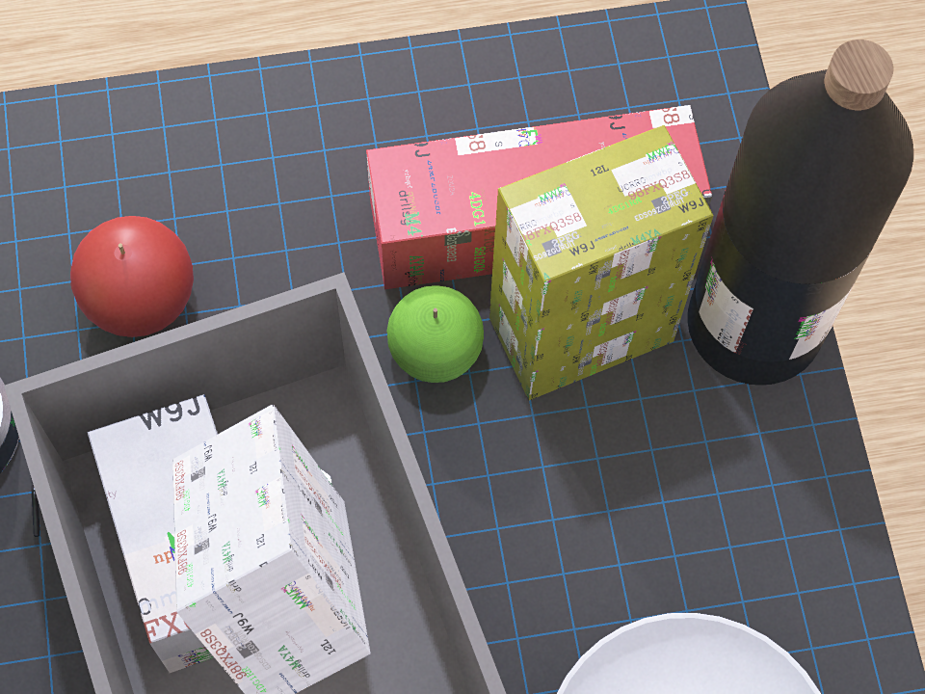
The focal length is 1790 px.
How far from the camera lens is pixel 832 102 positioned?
0.869 meters

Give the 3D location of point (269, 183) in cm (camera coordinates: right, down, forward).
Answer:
(-12.7, -10.8, 117.8)

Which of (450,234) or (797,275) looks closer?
(797,275)

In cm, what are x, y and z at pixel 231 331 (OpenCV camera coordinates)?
(-13.2, -0.9, 101.9)

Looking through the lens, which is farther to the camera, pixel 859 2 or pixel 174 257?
pixel 859 2

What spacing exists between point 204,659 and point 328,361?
0.197 metres

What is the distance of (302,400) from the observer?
111.7 cm

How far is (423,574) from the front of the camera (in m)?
1.076

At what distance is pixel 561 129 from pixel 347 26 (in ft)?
2.821

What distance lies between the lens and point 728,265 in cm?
101.5

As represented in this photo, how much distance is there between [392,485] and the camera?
1.087m

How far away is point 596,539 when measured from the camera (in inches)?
42.85

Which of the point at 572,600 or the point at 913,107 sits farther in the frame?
the point at 913,107

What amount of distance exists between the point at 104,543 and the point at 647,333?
354 mm

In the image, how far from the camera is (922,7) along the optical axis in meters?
1.947

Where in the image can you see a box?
(265, 558)

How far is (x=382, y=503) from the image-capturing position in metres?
1.092

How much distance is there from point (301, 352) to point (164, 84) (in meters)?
0.241
